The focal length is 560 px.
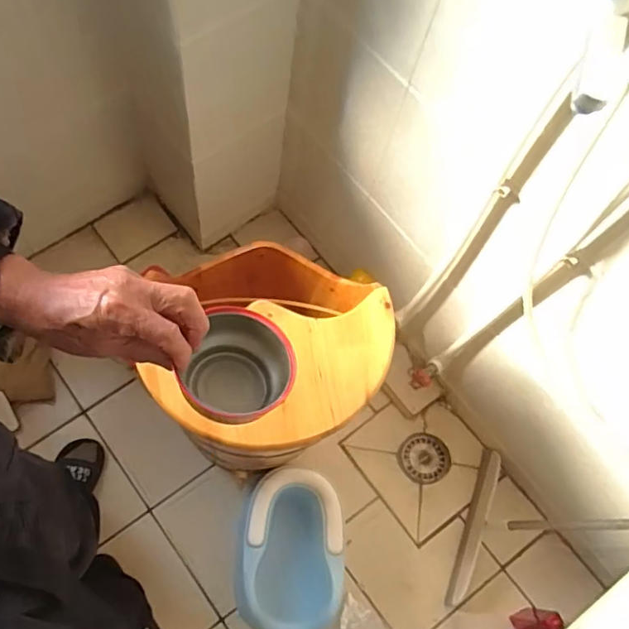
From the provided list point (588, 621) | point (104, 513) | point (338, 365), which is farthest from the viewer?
point (104, 513)

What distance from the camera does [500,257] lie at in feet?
4.173

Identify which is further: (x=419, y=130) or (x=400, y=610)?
(x=400, y=610)

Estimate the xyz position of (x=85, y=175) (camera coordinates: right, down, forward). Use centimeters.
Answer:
(-52.6, -31.4, 126.3)

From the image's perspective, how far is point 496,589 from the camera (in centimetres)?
127.5

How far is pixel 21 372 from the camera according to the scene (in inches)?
49.66

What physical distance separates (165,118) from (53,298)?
0.891 m

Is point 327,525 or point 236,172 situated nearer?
point 327,525

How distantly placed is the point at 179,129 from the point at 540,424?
98.5 cm

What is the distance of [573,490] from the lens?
126.8 centimetres

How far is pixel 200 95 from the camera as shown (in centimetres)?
114.3

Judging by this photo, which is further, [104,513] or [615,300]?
[104,513]

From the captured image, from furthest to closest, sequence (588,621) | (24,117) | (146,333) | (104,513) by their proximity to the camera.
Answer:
(104,513)
(24,117)
(588,621)
(146,333)

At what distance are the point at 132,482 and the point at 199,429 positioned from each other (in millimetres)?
614

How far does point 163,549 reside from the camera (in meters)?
1.215

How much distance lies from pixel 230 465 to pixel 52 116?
0.812m

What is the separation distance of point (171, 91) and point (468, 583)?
1243 mm

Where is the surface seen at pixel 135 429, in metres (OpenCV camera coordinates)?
(-0.451, 0.287, 1.332)

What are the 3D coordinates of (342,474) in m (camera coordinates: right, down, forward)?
(0.062, 0.392, 1.340)

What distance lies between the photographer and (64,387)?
1322 millimetres

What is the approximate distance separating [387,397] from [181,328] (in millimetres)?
1049

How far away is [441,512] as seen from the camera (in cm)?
133.7

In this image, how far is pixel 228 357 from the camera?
50.0 cm
